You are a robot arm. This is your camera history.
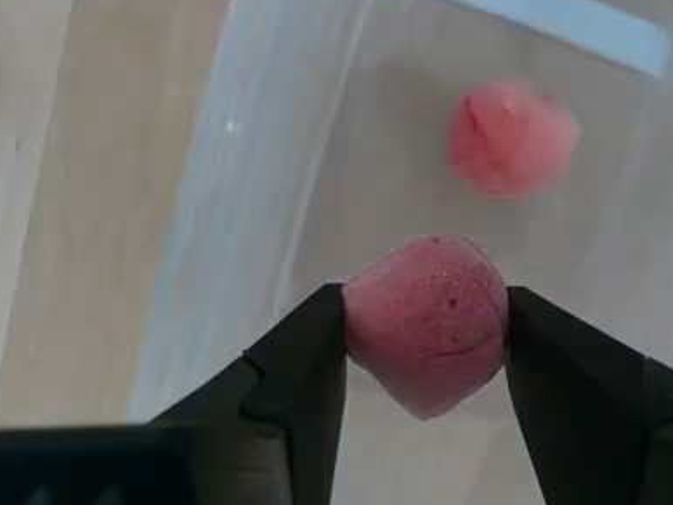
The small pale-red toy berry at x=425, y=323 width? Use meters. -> Measured across, the small pale-red toy berry at x=425, y=323 comes to 0.028m.
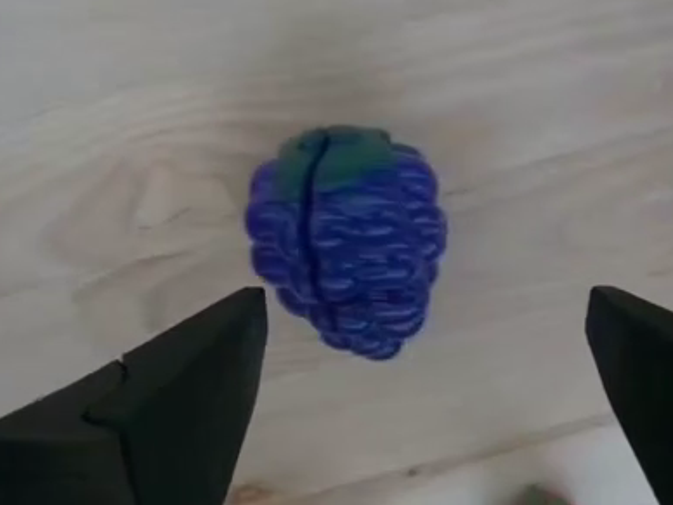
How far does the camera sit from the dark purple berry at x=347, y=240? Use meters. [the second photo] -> The distance between the lens and the dark purple berry at x=347, y=240 is 0.121m.
